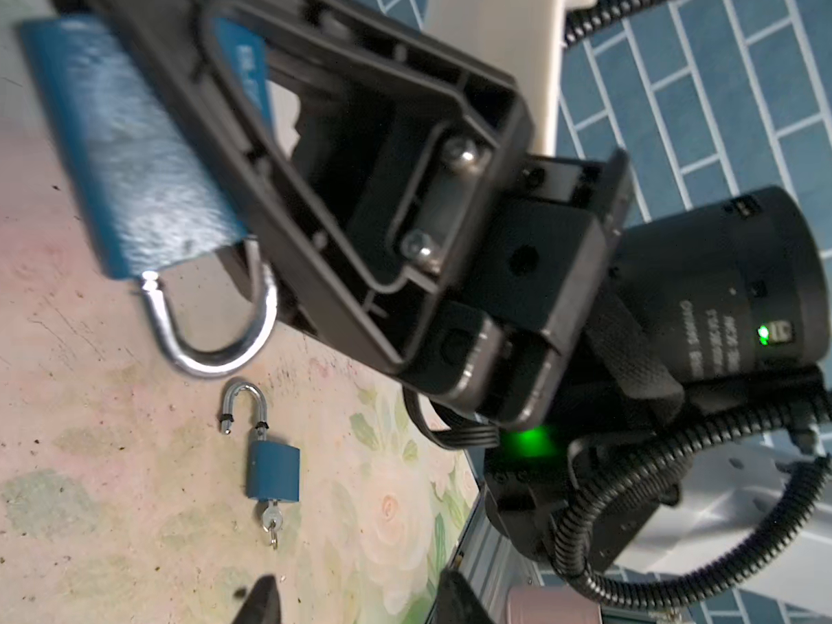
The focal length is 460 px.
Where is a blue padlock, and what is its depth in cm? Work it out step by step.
Position in the image: (143, 161)
Opposite edges: (87, 225), (196, 152)
Size in the image = √((196 − 87)² + (225 − 152)²) = 131 px
Real size ≈ 1.9 cm
Distance from the camera = focal length × real size / size in the image = 460 × 1.9 / 131 = 6.7 cm
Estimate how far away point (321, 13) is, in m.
0.076
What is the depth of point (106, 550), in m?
0.256
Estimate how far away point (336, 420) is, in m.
0.445
